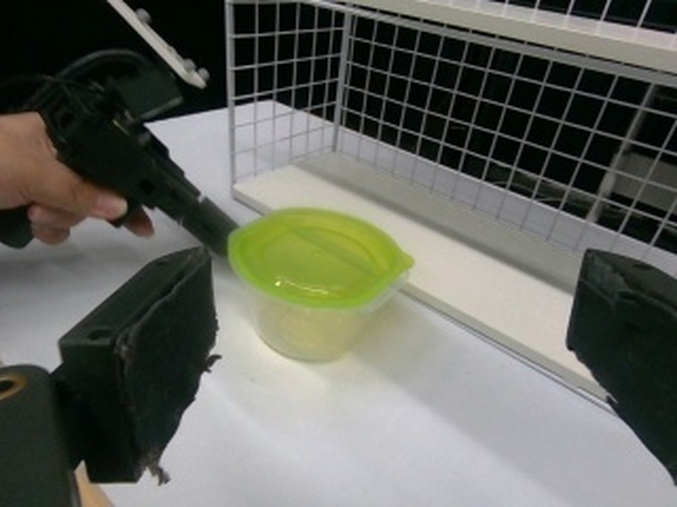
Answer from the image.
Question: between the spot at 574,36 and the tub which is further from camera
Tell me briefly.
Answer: The more distant is the tub.

